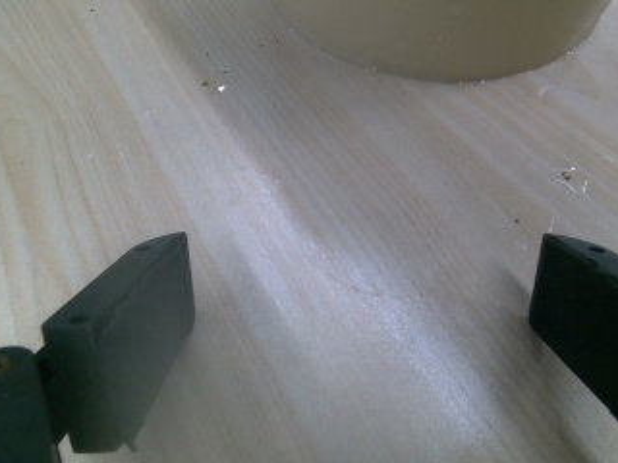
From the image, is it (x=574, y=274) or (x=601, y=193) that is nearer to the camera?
(x=574, y=274)

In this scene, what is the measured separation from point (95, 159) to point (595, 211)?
0.479ft

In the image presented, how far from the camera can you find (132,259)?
0.073 meters

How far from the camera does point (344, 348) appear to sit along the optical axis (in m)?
0.099

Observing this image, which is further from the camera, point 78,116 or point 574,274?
point 78,116

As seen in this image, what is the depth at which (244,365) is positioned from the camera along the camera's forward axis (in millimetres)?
98

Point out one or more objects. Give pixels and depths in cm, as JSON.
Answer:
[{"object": "tabletop", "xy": [321, 240], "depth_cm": 11.2}, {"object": "cream container", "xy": [437, 37], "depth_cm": 12.4}]

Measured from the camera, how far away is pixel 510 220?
0.113 meters

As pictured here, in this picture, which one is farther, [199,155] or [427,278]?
[199,155]

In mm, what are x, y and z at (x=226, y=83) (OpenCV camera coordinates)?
(-27, -50, 142)

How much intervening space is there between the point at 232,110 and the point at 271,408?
0.090m

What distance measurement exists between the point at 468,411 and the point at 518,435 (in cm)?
1.1

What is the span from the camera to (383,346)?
3.88 inches

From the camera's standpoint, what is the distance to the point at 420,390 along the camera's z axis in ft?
0.307

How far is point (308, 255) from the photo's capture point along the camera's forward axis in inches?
4.35

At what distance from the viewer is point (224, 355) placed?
9.9 cm

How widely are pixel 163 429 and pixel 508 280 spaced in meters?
0.089

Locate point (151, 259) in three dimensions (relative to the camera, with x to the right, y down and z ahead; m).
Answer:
(-0.027, 0.005, 0.072)
